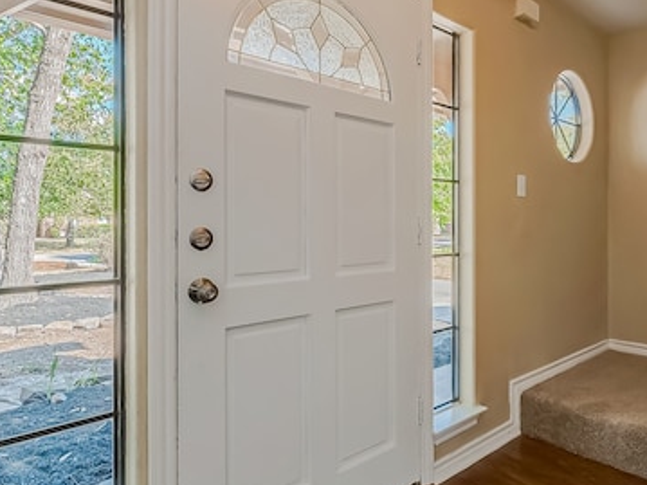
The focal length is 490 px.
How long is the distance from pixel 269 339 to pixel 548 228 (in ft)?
5.55

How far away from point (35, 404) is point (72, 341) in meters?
0.15

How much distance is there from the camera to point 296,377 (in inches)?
62.3

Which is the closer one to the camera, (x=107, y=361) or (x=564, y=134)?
(x=107, y=361)

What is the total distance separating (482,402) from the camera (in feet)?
6.97

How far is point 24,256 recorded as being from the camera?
4.13 ft

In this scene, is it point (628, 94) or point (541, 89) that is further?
point (628, 94)

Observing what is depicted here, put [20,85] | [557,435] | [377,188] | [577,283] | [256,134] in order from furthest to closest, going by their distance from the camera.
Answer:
[577,283], [557,435], [377,188], [256,134], [20,85]

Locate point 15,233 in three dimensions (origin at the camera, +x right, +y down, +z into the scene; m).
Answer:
(-0.66, -0.03, 1.25)

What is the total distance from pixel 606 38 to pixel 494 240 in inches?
72.6

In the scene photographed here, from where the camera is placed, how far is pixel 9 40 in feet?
4.02

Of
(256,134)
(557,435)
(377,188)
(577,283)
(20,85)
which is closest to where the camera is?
(20,85)

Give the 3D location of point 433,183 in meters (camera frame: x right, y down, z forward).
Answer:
(0.47, -0.25, 1.98)

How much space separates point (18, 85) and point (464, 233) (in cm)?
157

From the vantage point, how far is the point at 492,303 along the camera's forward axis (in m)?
2.15

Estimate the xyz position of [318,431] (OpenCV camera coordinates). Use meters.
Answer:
(0.00, 0.60, 1.63)

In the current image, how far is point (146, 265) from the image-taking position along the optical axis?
132cm

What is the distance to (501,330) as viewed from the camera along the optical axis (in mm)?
2203

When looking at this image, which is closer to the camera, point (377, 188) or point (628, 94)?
point (377, 188)

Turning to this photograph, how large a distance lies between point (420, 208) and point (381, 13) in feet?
2.38

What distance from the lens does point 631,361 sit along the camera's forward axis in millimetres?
2684

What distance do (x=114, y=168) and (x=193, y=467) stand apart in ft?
2.61

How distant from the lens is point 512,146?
222cm
